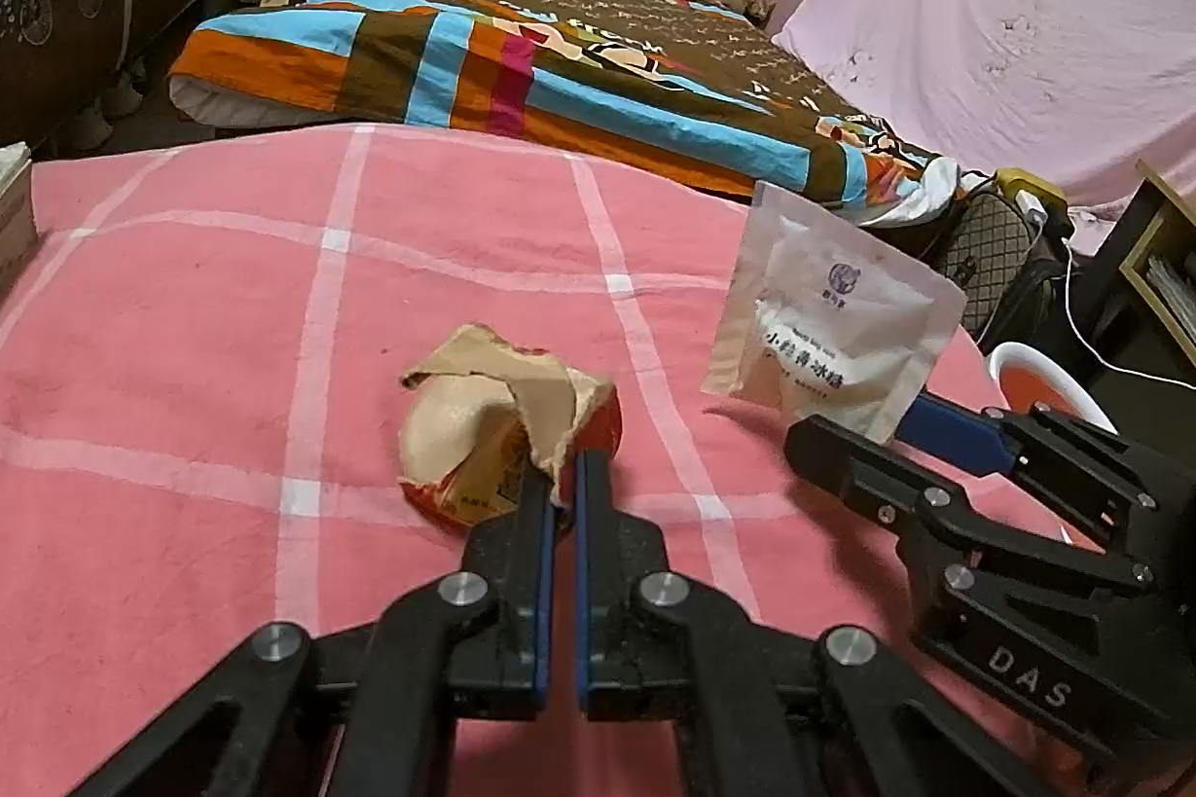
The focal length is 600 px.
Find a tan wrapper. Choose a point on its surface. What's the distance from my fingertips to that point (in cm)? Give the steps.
Where the fingertips would meet: at (562, 480), depth ~ 13.1 cm
Tan wrapper: at (494, 404), depth ~ 11.5 cm
Ahead = object depth - fingertip depth = 11.5 - 13.1 = -1.6 cm
Right of the fingertips ~ -1.3 cm
Down from the fingertips ~ -1.9 cm
Total distance = sqrt(ahead**2 + right**2 + down**2) = sqrt((-1.6)**2 + (-1.3)**2 + (-1.9)**2) = 2.8 cm
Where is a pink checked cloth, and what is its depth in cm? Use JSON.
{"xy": [160, 457], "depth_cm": 11.6}
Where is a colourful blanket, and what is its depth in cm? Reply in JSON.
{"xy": [414, 18], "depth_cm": 55.3}
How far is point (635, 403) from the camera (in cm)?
18.1
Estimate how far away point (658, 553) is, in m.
0.087
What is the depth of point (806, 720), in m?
0.060
